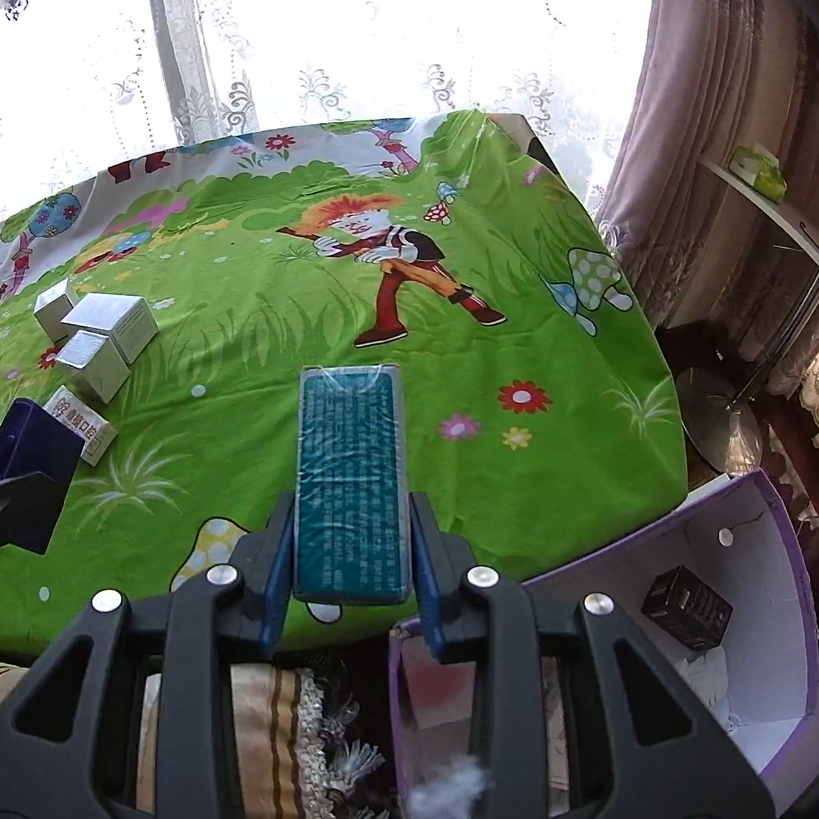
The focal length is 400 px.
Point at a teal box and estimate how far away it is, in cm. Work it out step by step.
Location: (349, 495)
Edges: (297, 485), (406, 485)
Apparent size = 406 - 297 = 109 px
Actual size ≈ 2.9 cm
Depth = focal length * actual size / apparent size = 400 * 2.9 / 109 = 10.6 cm
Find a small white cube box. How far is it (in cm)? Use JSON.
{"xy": [118, 316], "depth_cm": 25.4}
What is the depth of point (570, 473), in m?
0.20
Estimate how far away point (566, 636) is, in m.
0.06
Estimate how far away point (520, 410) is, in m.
0.23
